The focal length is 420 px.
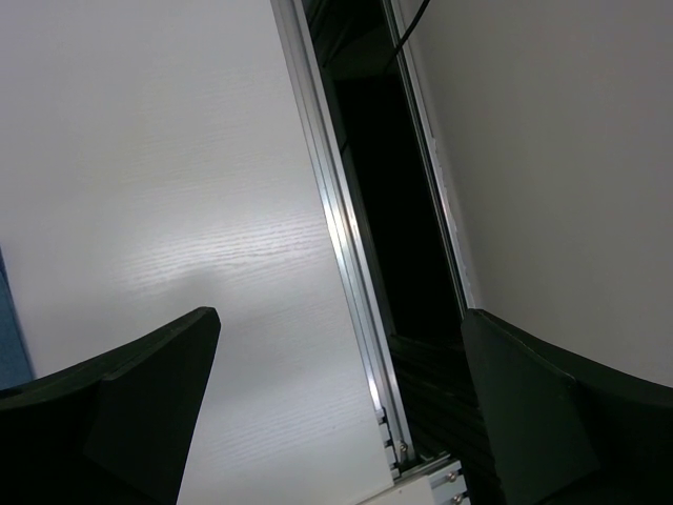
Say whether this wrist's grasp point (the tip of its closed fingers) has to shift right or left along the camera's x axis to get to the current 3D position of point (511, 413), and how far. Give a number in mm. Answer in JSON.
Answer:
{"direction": "right", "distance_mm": 46}

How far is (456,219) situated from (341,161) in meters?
0.185

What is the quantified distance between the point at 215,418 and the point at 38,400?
38.0 cm

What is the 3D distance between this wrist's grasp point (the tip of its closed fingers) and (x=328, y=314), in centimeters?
30.8

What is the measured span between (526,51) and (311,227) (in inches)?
10.89

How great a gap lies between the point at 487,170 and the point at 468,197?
0.048 metres

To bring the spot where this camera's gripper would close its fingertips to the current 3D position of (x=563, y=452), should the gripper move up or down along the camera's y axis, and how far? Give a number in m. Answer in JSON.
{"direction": "down", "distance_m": 0.017}

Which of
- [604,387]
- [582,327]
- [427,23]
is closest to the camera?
[604,387]

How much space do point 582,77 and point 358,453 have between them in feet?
1.436

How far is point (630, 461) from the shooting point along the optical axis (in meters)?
0.061

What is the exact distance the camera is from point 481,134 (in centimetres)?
48.2

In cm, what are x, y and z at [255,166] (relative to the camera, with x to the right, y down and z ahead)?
(-9.3, -9.5, 43.1)

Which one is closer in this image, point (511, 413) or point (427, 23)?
point (511, 413)

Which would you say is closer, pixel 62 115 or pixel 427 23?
pixel 62 115

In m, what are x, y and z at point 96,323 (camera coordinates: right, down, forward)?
(-0.230, 0.061, 0.381)

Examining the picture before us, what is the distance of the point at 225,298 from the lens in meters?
0.419

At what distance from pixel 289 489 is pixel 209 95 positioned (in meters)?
0.419

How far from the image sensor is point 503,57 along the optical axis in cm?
42.7

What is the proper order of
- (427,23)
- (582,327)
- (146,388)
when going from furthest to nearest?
(427,23), (582,327), (146,388)

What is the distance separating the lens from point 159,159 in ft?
1.314

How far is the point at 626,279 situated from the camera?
369 millimetres

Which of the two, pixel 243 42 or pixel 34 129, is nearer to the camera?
pixel 34 129

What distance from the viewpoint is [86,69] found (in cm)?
38.1

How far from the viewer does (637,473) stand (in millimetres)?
61

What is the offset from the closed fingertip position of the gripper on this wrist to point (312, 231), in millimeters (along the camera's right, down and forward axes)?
(-31, -49, 301)

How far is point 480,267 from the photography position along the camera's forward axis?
1.776 ft

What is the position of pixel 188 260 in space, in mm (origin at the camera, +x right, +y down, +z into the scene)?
(-153, 3, 408)
